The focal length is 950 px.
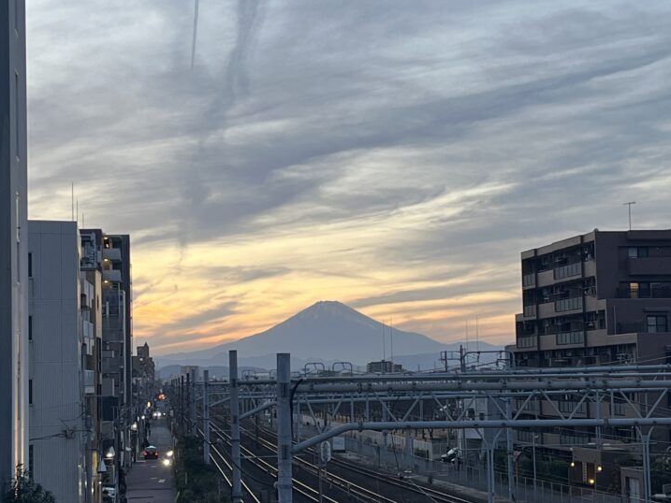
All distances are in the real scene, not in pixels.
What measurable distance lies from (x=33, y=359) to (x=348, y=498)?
16212mm

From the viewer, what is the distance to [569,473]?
47568 mm

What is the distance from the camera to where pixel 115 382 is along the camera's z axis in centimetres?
6309

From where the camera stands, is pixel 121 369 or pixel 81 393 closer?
pixel 81 393

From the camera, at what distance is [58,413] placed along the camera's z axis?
1479 inches

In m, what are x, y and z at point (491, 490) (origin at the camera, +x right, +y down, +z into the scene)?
(4.94, 7.56, 30.16)

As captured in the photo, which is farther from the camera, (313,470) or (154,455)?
(154,455)

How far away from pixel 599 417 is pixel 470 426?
2.72 m

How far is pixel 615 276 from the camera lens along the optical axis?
51.8 metres

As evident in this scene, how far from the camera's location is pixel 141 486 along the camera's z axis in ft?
184

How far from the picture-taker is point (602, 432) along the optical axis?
165ft

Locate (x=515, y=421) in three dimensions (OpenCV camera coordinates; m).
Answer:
(3.68, 3.48, 19.53)

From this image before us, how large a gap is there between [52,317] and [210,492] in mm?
9373

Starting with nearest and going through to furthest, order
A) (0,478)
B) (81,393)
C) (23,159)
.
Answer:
(0,478)
(23,159)
(81,393)

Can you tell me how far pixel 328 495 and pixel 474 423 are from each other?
28263mm

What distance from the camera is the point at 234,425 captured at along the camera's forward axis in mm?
32061

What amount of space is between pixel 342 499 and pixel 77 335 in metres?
14.9

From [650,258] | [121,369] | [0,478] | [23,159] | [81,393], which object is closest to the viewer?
[0,478]

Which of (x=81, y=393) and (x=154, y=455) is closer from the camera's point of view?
(x=81, y=393)

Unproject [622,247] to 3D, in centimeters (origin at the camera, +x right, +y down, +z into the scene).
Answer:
(1570, -23, 5210)

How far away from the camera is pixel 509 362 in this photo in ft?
112

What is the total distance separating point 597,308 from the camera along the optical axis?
51.2 m

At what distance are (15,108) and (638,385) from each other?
15.1 metres
